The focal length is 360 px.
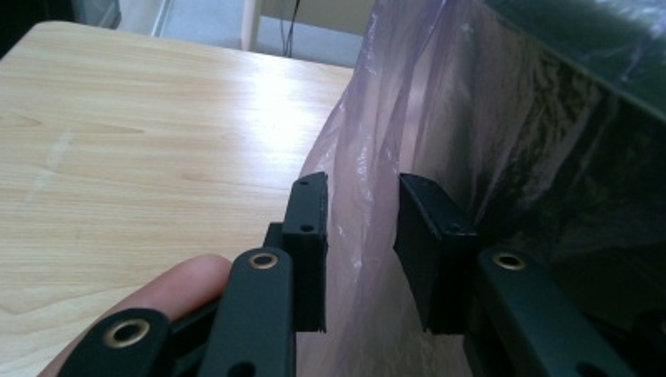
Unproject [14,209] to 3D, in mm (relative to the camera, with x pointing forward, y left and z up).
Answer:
(212, 191, -12)

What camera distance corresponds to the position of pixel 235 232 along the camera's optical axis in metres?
0.247

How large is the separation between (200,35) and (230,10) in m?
0.445

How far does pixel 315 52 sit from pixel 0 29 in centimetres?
114.3

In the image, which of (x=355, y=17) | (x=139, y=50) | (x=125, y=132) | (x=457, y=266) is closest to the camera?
(x=457, y=266)

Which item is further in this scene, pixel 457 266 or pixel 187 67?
pixel 187 67

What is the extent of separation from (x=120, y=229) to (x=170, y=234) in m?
0.030

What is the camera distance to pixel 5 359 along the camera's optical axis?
0.161 m

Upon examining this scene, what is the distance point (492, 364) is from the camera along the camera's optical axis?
0.220 feet

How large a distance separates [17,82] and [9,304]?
0.211 meters

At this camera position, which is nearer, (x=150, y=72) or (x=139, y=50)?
(x=150, y=72)

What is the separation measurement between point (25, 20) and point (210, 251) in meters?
1.209

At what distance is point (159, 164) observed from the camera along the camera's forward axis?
0.272 meters

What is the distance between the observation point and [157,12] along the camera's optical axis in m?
1.897

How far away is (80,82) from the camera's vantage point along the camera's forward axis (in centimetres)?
31.5

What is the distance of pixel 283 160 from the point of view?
12.46 inches

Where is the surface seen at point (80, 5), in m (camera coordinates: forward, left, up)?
(1.132, 0.812, 0.587)

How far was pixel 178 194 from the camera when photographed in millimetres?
256

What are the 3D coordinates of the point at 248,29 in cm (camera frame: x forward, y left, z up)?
(156.3, 37.0, 69.9)

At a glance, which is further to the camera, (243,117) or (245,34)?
(245,34)

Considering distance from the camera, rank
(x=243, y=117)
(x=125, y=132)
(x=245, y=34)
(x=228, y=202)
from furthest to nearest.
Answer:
(x=245, y=34)
(x=243, y=117)
(x=125, y=132)
(x=228, y=202)

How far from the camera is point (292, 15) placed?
147.6 centimetres

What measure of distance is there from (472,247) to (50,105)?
0.338m
